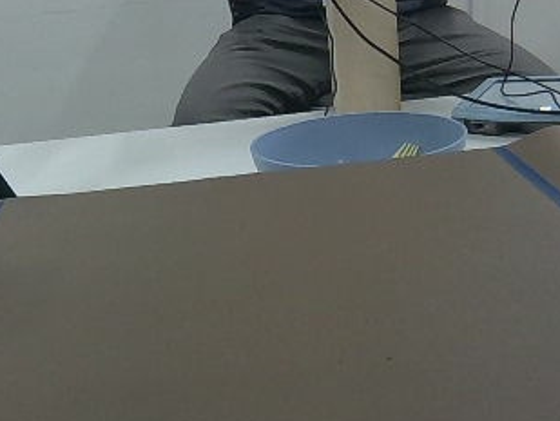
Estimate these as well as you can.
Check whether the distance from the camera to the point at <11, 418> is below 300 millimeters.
No.

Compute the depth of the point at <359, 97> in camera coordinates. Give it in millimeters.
Around 1248 millimeters.

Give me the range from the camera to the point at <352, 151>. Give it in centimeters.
Around 84.9 centimeters.

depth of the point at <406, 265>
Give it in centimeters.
Around 47.0 centimeters.

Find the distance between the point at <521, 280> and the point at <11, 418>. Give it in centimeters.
Around 25.8 centimeters.

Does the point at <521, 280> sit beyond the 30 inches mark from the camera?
No.

